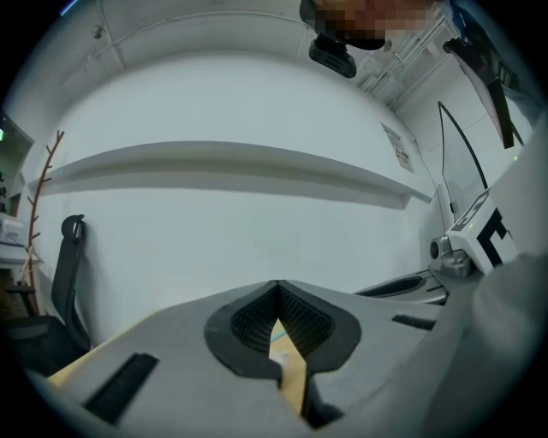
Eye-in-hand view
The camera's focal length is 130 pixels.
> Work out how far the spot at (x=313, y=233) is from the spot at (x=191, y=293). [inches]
26.2
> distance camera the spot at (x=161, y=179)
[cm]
53.0
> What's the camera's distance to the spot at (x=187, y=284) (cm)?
47.8
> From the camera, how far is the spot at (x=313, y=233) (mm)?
663
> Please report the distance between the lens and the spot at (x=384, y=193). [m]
0.888
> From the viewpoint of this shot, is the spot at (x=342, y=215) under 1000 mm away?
Yes
